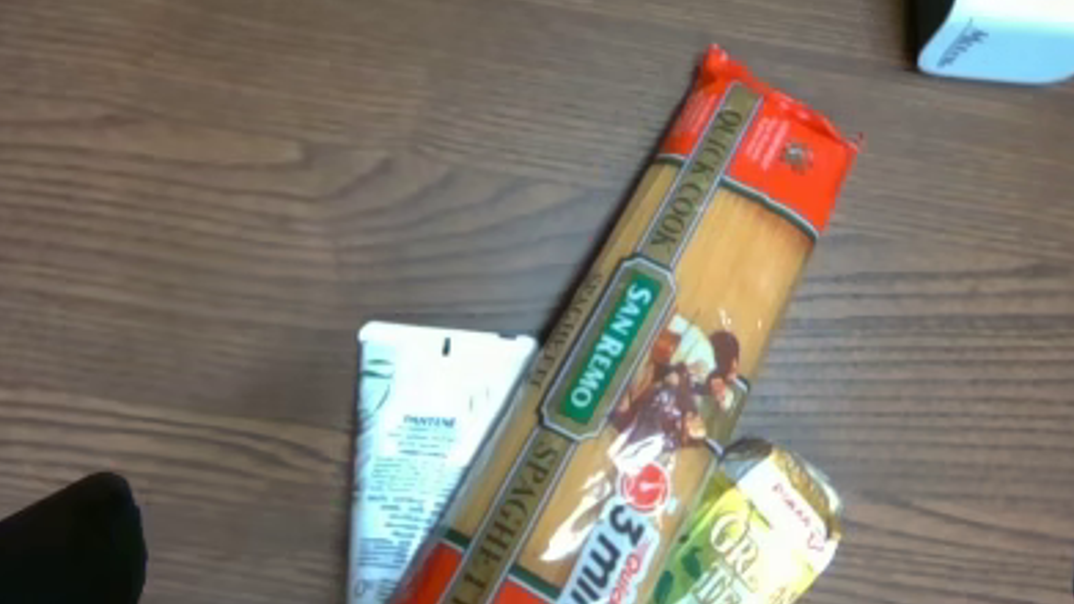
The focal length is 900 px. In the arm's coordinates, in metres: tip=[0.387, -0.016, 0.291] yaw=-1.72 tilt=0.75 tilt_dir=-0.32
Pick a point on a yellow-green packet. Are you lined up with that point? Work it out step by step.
Yellow-green packet: at (753, 547)
Spot straight below the gripper: (487, 481)
Offset right in the picture ~ 0.103 m
Offset up in the picture ~ -0.024 m
Picture right, in the arm's axes = (cos(yaw), sin(yaw)) = (cos(-1.72), sin(-1.72)) = (-0.149, -0.989)
Picture up, in the arm's axes = (-sin(yaw), cos(yaw)) = (0.989, -0.149)
Move = offset right * picture right + offset up * picture up = 0.103 * (-0.149, -0.989) + (-0.024) * (0.989, -0.149) = (-0.039, -0.098) m
New position = tip + move = (0.387, -0.016) + (-0.039, -0.098) = (0.348, -0.114) m
Distance to move = sqrt((-0.039)**2 + (-0.098)**2) = 0.105 m
Lined up (within 0.02 m)? 0.105 >= 0.02, so no
